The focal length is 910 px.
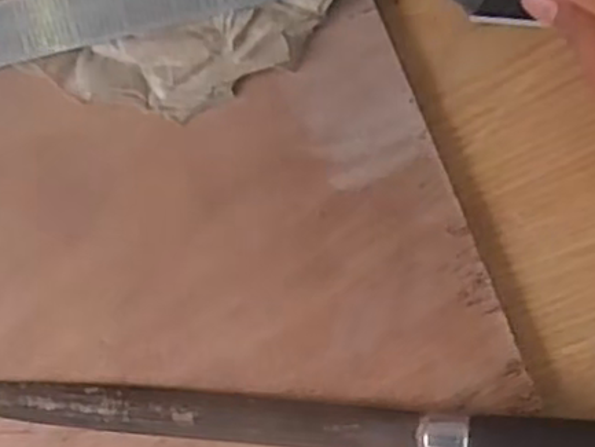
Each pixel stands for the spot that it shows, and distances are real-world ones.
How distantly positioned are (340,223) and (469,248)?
5.8cm

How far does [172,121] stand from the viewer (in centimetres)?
41.8

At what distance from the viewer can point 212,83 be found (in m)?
0.416

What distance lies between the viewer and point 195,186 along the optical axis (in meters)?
0.416

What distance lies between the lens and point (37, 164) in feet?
1.387

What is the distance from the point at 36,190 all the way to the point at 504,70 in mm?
220

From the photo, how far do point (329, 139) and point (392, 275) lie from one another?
6.7 centimetres

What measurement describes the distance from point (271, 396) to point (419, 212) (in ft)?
0.339

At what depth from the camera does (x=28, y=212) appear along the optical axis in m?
0.420

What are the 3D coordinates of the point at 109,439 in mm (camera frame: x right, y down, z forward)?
(-83, 95, 400)

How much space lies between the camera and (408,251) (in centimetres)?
39.8

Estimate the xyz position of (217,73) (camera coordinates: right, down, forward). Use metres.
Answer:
(-0.035, -0.066, 0.415)

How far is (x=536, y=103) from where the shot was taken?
1.359 feet

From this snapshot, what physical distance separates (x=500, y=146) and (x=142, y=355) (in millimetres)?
185

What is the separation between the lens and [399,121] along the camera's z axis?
409 millimetres

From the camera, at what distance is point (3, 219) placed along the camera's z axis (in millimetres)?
421

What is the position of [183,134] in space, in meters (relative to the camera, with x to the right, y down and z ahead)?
(-0.051, -0.040, 0.418)
